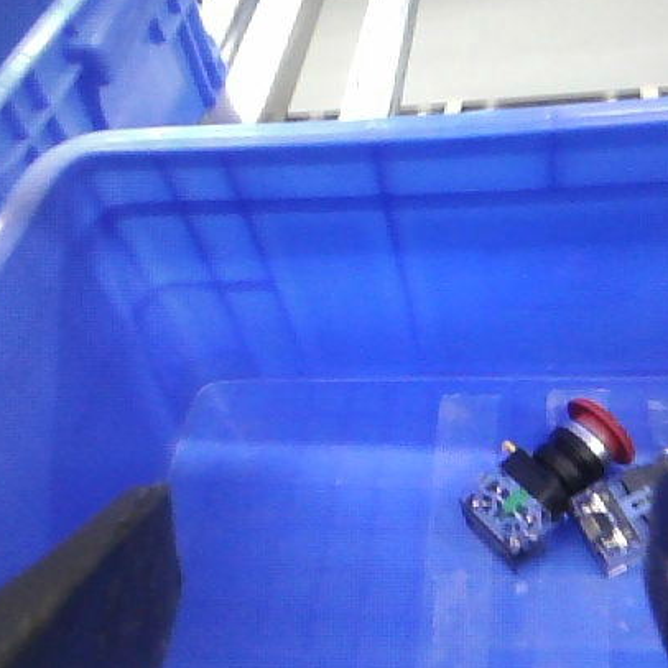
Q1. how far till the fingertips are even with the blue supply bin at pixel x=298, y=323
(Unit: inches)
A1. About 11.1 in.

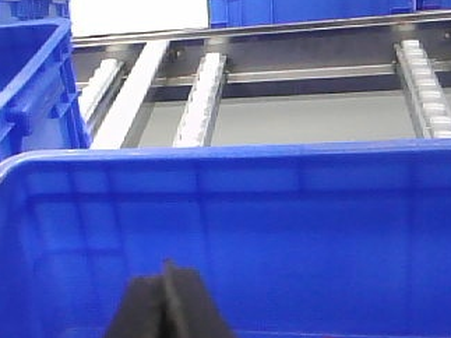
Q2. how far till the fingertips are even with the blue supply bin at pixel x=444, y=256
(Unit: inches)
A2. About 12.4 in.

